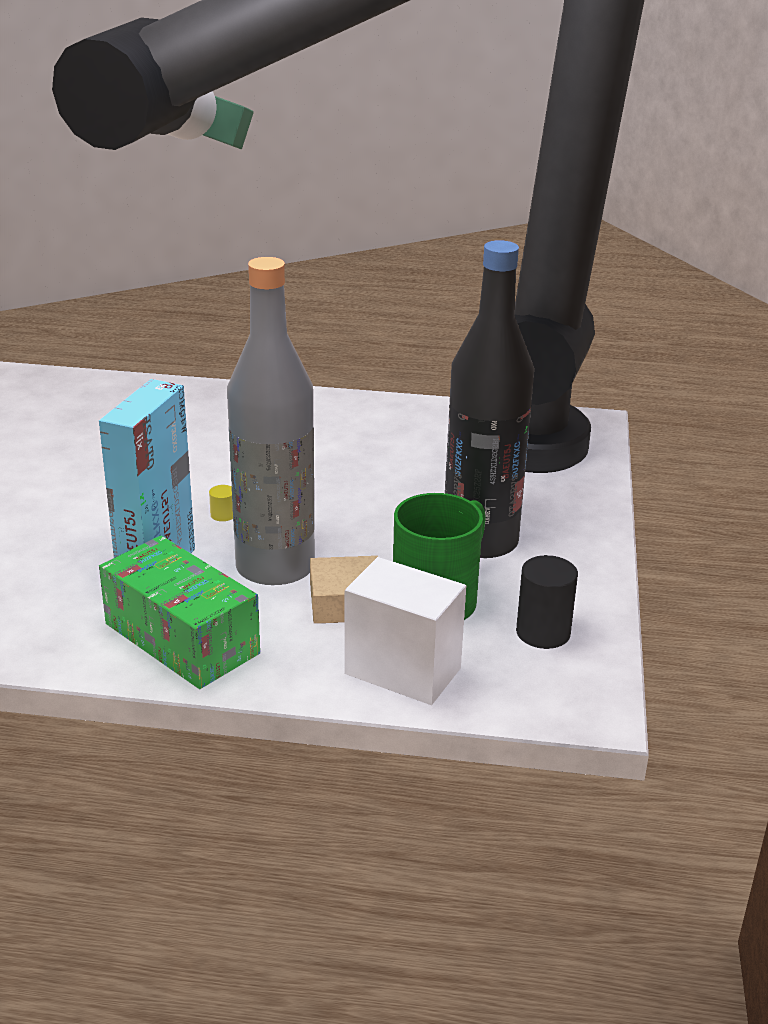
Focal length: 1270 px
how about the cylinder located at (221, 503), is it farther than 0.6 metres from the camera yes
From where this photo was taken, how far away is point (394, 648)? approx. 1.04 metres
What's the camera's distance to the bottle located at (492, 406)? approx. 1.15 metres
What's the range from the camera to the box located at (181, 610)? approx. 1.04 metres
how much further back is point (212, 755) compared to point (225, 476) approx. 0.93 metres
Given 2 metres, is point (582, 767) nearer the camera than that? yes
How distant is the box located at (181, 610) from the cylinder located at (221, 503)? approx. 0.24 metres
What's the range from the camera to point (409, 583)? approx. 1.04 metres
